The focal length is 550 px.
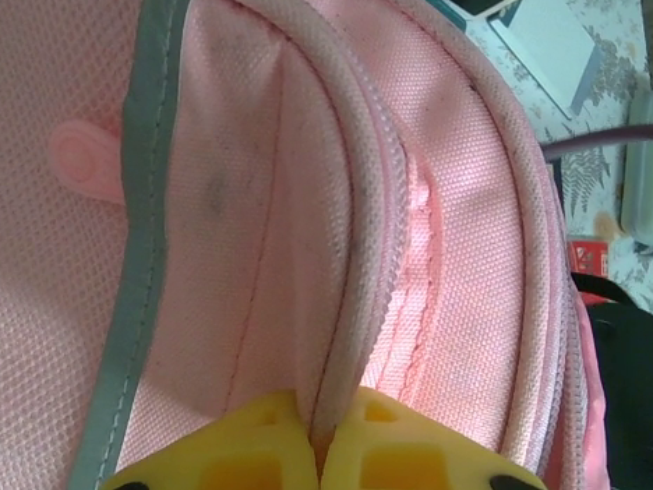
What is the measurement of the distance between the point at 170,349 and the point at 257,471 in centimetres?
4.6

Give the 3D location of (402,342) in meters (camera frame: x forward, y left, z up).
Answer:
(0.113, -0.015, -0.020)

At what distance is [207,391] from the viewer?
4.44 inches

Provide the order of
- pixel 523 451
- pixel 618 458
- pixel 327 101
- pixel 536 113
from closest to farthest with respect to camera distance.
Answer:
pixel 327 101 < pixel 523 451 < pixel 618 458 < pixel 536 113

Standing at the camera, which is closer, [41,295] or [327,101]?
[327,101]

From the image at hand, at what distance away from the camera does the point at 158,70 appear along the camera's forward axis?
0.093 meters

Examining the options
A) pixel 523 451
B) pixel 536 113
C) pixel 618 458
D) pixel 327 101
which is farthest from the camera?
pixel 536 113

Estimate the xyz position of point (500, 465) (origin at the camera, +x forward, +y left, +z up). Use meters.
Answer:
(0.068, -0.021, -0.027)

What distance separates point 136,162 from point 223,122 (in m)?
0.019

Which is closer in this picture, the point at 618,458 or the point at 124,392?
the point at 124,392

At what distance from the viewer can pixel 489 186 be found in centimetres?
11.1

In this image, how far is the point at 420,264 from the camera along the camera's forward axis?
4.38 inches

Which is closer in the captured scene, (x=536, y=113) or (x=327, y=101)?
(x=327, y=101)

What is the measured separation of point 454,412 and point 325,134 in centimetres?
6.3

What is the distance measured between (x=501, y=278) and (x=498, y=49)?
476 millimetres

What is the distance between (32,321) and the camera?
0.356 feet

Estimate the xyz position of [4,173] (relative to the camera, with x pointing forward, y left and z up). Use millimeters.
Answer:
(104, 63, 14)

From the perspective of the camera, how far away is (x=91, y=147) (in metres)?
0.100

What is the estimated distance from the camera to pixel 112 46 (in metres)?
0.094

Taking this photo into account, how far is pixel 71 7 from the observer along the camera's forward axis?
3.63 inches

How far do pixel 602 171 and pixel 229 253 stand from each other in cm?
60.7

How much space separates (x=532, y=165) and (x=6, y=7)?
4.10 inches

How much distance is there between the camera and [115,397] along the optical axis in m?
0.111
